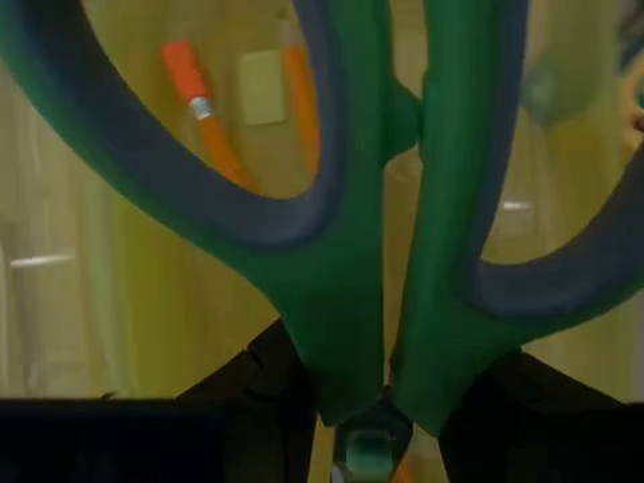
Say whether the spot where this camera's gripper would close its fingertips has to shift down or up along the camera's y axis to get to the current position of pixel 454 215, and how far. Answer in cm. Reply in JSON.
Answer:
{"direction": "up", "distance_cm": 2.3}

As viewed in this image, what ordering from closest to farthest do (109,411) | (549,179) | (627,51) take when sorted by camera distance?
1. (109,411)
2. (627,51)
3. (549,179)

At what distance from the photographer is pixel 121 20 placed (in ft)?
0.514

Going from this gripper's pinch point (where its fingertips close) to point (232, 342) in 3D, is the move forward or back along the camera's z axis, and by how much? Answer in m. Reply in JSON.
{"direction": "forward", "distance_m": 0.048}

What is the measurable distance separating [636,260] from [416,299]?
28 millimetres

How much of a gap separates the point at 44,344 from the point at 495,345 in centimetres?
16.8

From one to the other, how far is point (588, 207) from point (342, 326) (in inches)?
4.64

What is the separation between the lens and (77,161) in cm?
16.3

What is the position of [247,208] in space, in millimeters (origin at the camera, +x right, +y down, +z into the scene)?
(-10, -4, 59)

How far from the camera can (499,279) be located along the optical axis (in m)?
0.060

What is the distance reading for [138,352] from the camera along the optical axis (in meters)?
0.161

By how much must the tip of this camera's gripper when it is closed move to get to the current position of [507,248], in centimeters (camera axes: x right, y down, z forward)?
(5.0, -1.8, 3.7)

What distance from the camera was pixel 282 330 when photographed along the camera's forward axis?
8.3cm

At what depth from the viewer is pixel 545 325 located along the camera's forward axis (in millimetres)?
59

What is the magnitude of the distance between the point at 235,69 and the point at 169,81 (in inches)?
0.93

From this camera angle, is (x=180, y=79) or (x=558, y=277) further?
(x=180, y=79)

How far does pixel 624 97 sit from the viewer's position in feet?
0.378

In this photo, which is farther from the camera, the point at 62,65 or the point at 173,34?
the point at 173,34

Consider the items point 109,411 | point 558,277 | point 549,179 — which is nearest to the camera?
point 109,411

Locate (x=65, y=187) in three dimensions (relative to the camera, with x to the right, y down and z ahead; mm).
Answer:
(-95, -20, 164)

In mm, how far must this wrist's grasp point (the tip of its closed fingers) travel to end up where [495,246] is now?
62

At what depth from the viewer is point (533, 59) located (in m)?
0.142

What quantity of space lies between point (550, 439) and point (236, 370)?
0.145ft

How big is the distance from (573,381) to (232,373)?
0.169 feet

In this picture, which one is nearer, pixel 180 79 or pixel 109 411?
pixel 109 411

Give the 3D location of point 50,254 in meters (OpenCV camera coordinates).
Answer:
(-0.102, 0.005, 0.165)

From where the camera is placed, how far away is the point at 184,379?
0.523 ft
